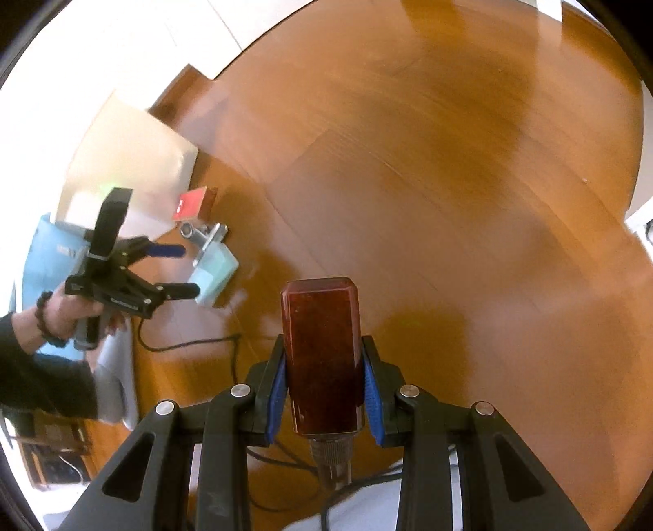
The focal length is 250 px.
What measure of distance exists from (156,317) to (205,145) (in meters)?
0.382

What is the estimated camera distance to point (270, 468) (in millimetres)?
248

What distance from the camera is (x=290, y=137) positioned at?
335 mm

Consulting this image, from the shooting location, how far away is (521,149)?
187 mm

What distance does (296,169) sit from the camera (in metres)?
0.315

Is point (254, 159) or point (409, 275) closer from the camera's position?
point (409, 275)

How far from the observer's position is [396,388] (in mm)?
78

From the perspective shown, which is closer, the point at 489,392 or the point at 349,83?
the point at 489,392

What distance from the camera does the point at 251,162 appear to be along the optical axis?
1.190 ft

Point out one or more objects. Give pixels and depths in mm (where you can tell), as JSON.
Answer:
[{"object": "red pack", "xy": [189, 206], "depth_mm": 385}, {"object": "clip", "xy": [204, 234], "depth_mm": 334}, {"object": "teal box", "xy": [214, 273], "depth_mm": 319}, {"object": "blue bag", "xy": [44, 262]}, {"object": "beige flat board", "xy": [135, 163], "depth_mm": 308}, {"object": "metal stem", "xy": [332, 454], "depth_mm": 104}]

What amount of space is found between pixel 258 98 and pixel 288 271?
39.2 centimetres

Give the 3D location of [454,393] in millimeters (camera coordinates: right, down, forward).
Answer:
(115, 101, 186)

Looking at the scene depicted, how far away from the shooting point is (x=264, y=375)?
0.085 meters

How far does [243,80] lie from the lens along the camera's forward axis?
18.77 inches

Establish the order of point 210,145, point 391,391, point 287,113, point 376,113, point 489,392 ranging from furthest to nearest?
point 210,145
point 287,113
point 376,113
point 489,392
point 391,391

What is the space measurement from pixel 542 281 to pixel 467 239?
0.085 m

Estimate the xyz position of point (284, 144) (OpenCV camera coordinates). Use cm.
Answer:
(-6.0, -20.1, 33.8)

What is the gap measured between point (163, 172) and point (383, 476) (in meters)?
0.562
